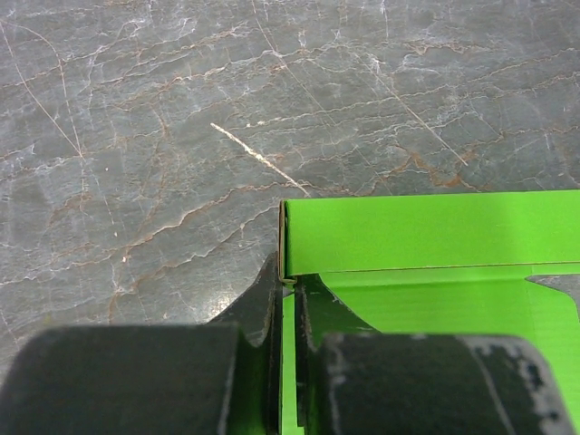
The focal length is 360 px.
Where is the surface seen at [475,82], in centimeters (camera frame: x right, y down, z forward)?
(10.5, -7.9, 20.6)

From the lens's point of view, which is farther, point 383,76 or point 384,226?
point 383,76

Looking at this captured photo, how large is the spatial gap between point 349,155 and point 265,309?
0.13 m

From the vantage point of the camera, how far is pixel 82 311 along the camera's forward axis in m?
0.18

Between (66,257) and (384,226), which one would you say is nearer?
(384,226)

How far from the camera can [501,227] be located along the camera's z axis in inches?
4.12

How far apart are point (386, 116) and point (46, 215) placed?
19.4 centimetres

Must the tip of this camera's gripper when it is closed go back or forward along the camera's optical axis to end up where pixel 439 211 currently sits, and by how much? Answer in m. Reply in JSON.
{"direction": "back", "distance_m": 0.043}

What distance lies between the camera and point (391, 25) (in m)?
0.21

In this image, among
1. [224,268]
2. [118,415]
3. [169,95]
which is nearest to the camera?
[118,415]

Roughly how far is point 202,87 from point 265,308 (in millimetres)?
159

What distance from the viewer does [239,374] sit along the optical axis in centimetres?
4.0

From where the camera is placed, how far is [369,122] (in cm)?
20.1

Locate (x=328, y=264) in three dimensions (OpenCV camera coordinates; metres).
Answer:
(0.009, 0.013, 0.103)

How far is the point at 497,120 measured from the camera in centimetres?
20.1

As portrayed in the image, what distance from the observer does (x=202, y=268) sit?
0.18 metres

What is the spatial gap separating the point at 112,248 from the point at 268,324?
0.460ft

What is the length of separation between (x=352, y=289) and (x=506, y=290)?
77 mm

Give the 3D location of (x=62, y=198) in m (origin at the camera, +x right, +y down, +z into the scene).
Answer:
(-0.127, -0.011, 0.192)

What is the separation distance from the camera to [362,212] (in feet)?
0.35

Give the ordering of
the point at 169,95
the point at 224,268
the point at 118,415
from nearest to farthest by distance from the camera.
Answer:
the point at 118,415 < the point at 224,268 < the point at 169,95

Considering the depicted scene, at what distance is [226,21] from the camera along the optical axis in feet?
0.71

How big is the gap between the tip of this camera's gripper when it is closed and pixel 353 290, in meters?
0.05

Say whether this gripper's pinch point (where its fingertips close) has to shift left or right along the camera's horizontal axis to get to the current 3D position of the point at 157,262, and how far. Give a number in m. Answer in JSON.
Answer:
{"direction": "left", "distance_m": 0.070}

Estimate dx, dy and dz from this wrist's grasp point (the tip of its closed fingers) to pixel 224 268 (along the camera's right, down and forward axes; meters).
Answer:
(-0.034, 0.007, 0.034)

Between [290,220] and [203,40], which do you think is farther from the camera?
[203,40]

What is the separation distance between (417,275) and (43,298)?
0.19m
